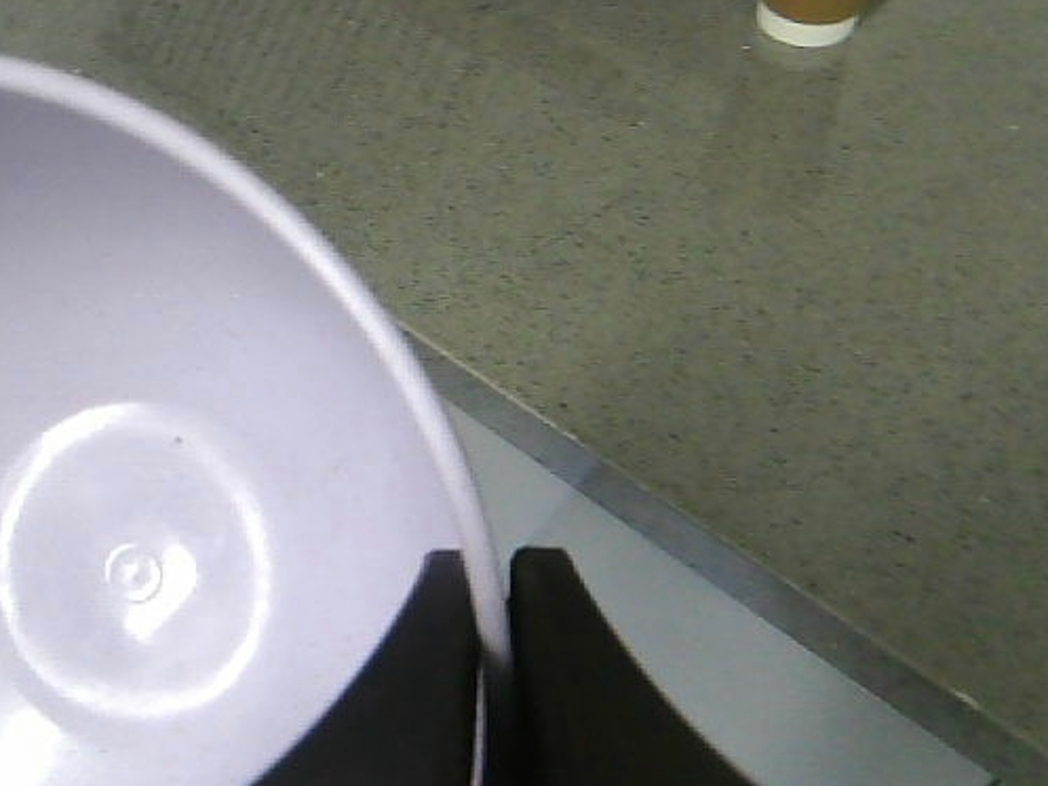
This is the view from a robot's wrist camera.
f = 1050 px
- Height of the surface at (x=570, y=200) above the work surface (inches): 0.0
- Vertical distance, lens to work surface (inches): 15.5
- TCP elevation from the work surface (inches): 11.0
